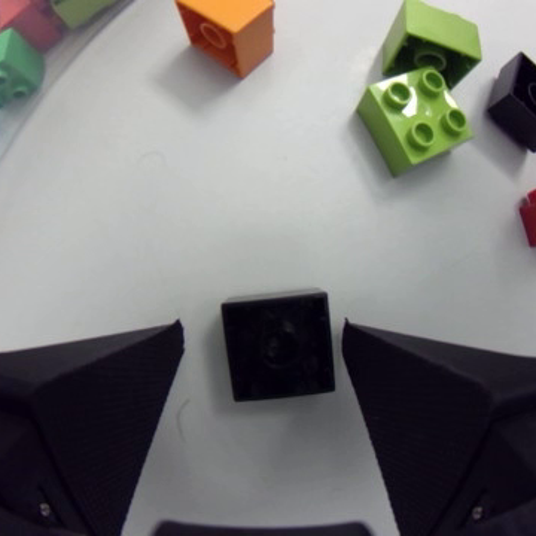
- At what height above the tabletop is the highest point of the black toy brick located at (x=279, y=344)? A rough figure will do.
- 23 mm
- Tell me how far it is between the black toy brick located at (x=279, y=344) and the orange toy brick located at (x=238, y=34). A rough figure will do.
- 99 mm
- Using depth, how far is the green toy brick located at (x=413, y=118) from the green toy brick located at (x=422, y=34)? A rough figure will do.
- 31 mm
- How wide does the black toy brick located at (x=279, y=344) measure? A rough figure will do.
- 31 mm
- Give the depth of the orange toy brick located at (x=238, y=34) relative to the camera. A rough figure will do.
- 95 mm
